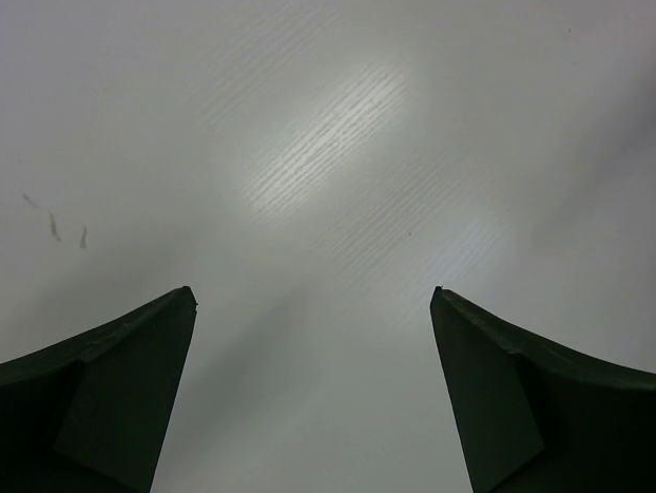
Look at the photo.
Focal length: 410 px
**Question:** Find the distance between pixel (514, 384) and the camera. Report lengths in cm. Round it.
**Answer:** 8 centimeters

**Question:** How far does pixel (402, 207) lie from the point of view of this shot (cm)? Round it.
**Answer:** 30 centimeters

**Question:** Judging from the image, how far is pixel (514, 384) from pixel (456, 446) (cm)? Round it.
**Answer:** 28 centimeters

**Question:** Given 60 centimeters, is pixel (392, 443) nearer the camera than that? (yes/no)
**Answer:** yes

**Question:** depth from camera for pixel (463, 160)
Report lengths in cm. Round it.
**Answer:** 31 centimeters

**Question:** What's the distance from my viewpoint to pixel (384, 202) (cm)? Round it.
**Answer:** 30 centimeters

